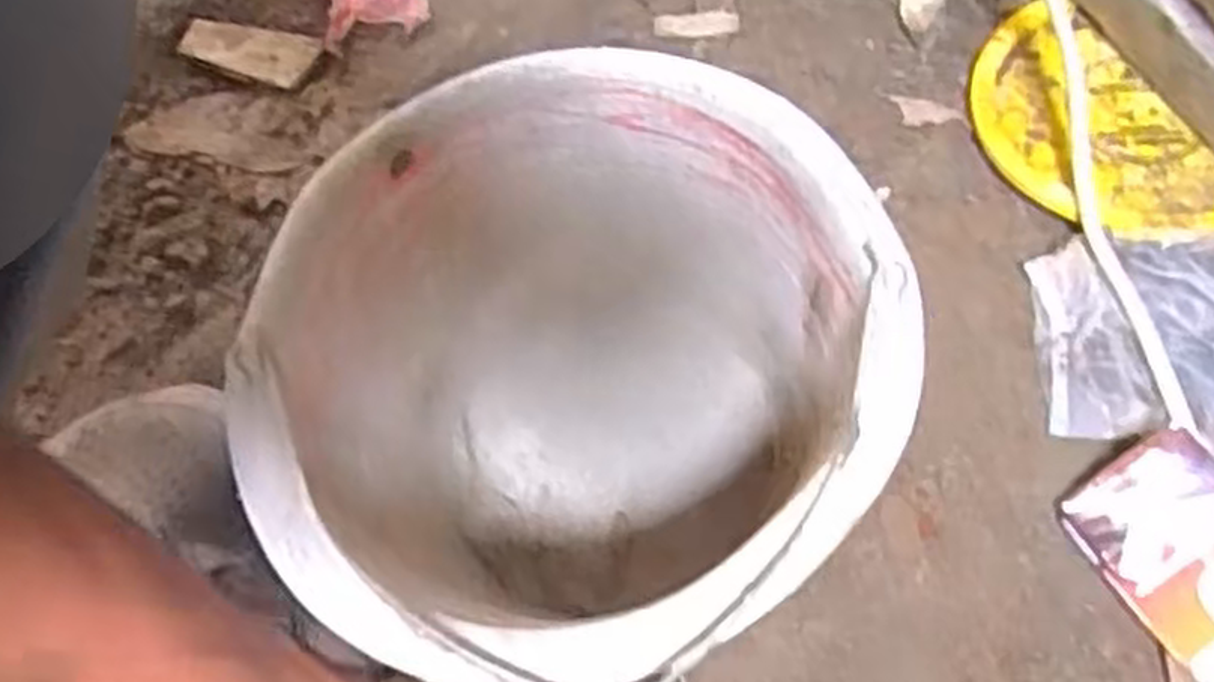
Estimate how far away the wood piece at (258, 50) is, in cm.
68.5
